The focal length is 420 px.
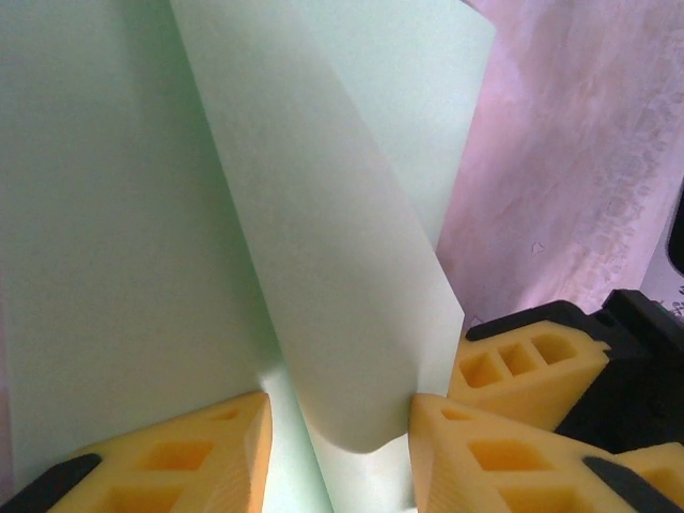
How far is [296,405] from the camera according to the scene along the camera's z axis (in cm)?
10.2

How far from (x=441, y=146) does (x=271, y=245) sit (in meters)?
0.062

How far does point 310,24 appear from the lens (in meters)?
0.069

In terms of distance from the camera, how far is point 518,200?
15.7cm

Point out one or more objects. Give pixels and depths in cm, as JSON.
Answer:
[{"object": "green paper", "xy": [128, 235], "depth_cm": 6.0}]

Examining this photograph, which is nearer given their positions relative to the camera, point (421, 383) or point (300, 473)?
point (421, 383)

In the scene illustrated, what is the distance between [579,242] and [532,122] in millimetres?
129

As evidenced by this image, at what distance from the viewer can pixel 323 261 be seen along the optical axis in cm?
7.2

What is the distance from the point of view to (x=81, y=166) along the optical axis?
0.053 m

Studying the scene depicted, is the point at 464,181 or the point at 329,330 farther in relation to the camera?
the point at 464,181

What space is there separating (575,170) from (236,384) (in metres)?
0.183

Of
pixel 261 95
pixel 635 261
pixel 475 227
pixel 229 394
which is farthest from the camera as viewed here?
pixel 635 261

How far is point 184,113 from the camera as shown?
60 mm

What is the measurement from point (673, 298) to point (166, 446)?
0.703 m

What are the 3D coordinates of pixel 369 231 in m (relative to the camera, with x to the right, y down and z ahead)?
(0.006, -0.005, 0.074)

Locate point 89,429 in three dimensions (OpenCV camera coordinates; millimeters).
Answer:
(-39, 27, 66)

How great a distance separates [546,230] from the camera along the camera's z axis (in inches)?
7.61

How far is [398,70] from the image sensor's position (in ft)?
0.289
